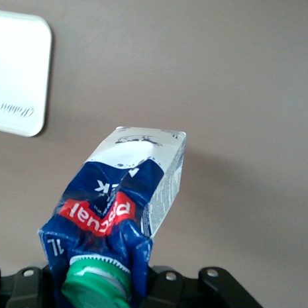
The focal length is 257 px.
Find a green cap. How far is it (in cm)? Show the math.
Location: (97, 283)
Opposite edges: (61, 288), (130, 288)
Size in the image = 130 − 61 = 69 px
Actual size ≈ 2.8 cm
Depth = focal length × actual size / size in the image = 257 × 2.8 / 69 = 10.4 cm
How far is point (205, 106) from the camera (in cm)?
44.0
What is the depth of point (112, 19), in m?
0.437
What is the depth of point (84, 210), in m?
0.126
